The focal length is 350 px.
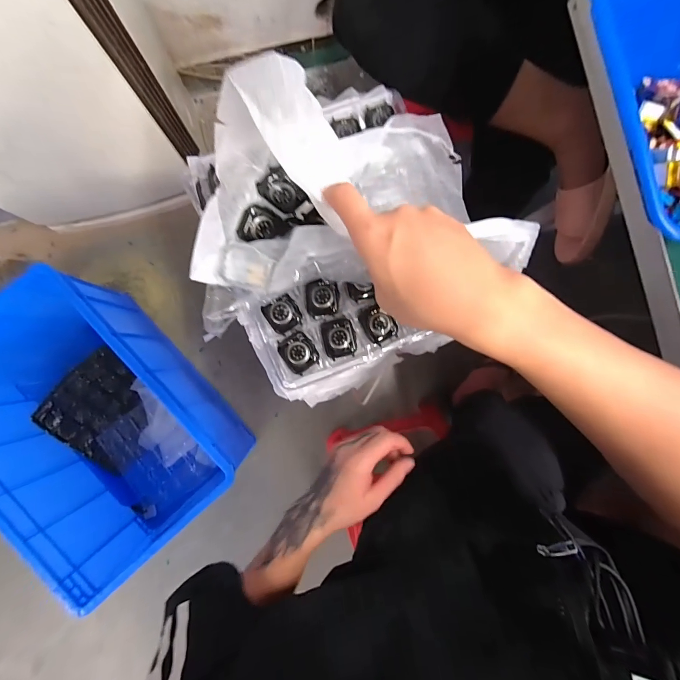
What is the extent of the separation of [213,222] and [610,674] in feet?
1.96

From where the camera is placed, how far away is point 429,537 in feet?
1.40

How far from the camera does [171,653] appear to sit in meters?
0.30

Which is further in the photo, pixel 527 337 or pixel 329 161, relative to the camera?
pixel 329 161

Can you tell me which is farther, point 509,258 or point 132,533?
point 132,533

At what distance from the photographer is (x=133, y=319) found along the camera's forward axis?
86.0 cm

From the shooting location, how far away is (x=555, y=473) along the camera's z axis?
490 mm

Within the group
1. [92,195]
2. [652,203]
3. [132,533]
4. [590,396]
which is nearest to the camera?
[590,396]

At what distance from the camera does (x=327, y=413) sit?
102.7 cm

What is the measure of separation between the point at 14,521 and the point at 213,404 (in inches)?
16.46

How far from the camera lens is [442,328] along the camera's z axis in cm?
21.9

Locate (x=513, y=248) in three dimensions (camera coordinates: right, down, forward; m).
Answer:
(0.170, -0.090, 0.344)

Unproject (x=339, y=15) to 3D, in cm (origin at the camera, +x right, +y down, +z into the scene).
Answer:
(0.0, -48.1, 52.2)

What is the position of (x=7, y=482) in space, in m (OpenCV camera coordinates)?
(-0.684, 0.292, 0.723)

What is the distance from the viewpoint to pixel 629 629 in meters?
0.38

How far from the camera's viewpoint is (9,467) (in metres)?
0.74

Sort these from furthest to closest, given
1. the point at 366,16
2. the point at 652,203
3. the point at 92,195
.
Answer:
the point at 92,195 → the point at 366,16 → the point at 652,203

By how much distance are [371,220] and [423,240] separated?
0.122 feet

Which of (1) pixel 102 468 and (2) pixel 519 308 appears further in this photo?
(1) pixel 102 468

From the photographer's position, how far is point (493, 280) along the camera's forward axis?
20.7 centimetres

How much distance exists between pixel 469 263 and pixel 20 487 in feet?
3.24

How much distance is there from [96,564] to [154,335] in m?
0.52

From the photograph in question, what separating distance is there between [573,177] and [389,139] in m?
0.38
